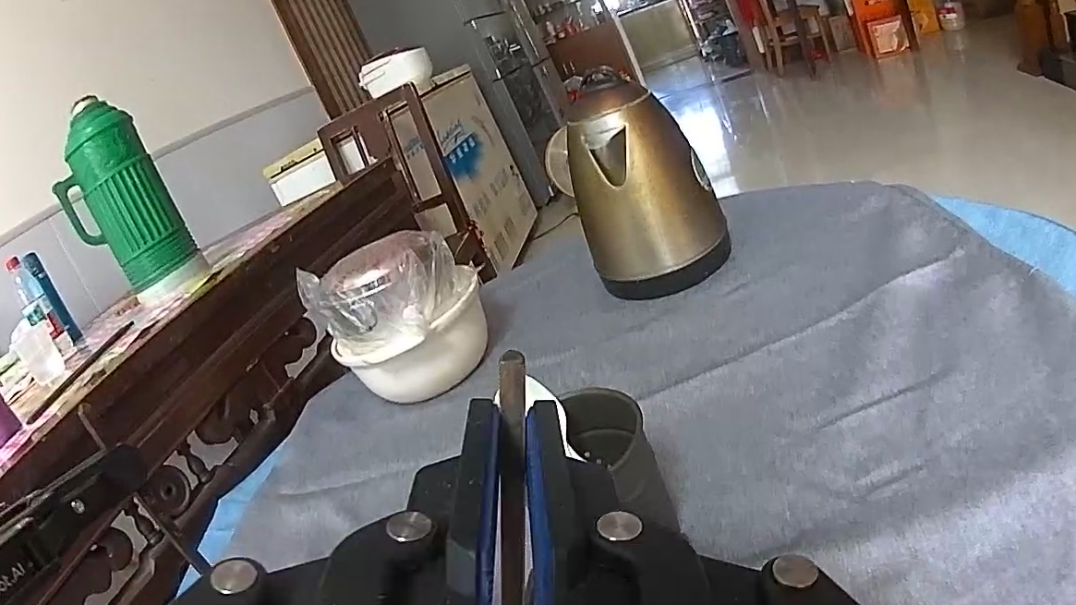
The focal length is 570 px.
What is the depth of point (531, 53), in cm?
355.4
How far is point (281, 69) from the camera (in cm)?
231.1
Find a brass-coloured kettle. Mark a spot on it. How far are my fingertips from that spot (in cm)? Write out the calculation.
Where the fingertips would meet: pixel (510, 421), depth ≈ 12.9 cm
Brass-coloured kettle: pixel (653, 220), depth ≈ 54.7 cm
Forward = object depth - fingertip depth = 54.7 - 12.9 = 41.8 cm
Right of the fingertips ≈ 14.4 cm
Down from the fingertips ≈ -8.0 cm
Distance = √(forward² + right² + down²) = √(41.8² + 14.4² + (-8.0)²) = 44.9 cm
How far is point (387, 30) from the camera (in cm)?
286.0
